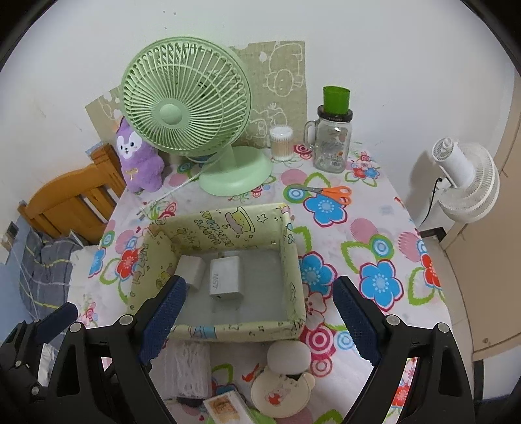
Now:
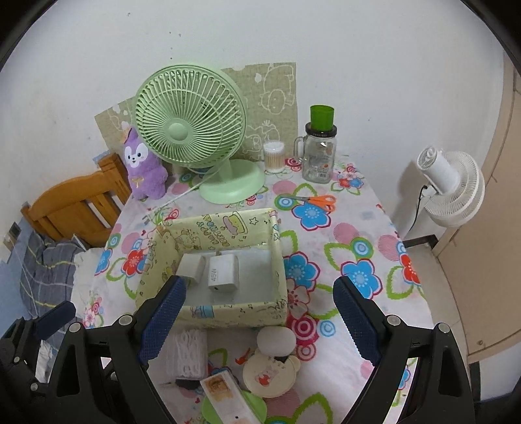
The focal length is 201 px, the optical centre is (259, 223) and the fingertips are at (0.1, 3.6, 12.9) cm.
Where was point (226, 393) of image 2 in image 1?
[233, 415]
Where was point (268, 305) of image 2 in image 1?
[283, 326]
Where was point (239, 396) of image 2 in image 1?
[247, 417]
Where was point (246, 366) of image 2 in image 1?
[254, 384]
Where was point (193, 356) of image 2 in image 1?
[194, 374]
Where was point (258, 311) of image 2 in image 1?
[271, 333]
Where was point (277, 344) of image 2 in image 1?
[290, 361]
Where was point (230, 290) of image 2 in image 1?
[234, 297]
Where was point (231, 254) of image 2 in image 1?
[236, 256]
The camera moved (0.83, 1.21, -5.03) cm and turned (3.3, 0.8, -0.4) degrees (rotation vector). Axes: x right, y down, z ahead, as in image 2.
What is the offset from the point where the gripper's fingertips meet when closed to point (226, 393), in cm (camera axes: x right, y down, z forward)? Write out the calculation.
Same point in image 1: (233, 415)
Lens distortion: too large to triangulate
Depth: about 19.0 cm
Right of the camera: about -4.2 cm
Down from the camera: about 22.1 cm
Offset = (right, down, depth) - fingertips = (-4.2, 22.1, 19.0) - (0.1, 3.6, 12.9) = (-4.3, 18.5, 6.1) cm
Between the fingers? no
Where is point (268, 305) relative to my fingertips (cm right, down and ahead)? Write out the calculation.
Same point in image 1: (283, 326)
Lens distortion: too large to triangulate
Depth: about 20.5 cm
Right of the camera: about 1.0 cm
Down from the camera: about 8.8 cm
Offset = (right, down, depth) - fingertips = (1.0, 8.8, 20.5) - (0.1, 3.6, 12.9) = (0.9, 5.2, 7.6) cm
Between the fingers? no
